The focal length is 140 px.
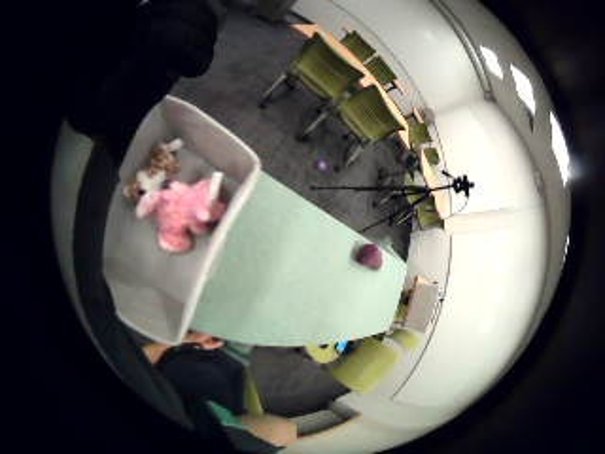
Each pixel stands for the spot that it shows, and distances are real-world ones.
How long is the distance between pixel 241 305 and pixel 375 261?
0.46m

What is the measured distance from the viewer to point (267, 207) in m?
0.37

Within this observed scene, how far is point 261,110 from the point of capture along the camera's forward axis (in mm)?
1122

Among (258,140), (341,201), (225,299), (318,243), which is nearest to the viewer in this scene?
(225,299)

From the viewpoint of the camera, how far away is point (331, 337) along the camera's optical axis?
0.44m

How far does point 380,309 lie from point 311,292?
52.3 centimetres

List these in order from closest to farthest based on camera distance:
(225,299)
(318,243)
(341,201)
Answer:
(225,299) → (318,243) → (341,201)

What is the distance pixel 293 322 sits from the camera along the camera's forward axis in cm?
37.5

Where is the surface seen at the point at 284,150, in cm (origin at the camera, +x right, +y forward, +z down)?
(-20.8, 122.6, -62.8)

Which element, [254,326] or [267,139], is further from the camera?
[267,139]

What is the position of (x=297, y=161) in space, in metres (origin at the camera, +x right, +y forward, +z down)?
(-0.089, 1.288, -0.537)

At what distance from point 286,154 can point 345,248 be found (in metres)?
1.06

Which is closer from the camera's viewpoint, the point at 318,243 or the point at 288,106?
the point at 318,243

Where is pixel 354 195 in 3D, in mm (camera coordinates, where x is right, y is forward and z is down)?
(569, 1657, -275)

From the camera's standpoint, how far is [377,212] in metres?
1.86

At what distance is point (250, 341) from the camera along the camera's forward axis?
29.7 centimetres

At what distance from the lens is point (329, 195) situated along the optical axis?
4.777 ft

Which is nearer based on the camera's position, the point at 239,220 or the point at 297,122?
the point at 239,220

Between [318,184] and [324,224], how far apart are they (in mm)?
1000

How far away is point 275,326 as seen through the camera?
34.3 cm

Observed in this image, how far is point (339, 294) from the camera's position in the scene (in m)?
0.47

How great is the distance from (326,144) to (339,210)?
76.9 cm

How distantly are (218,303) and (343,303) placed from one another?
42.5 cm
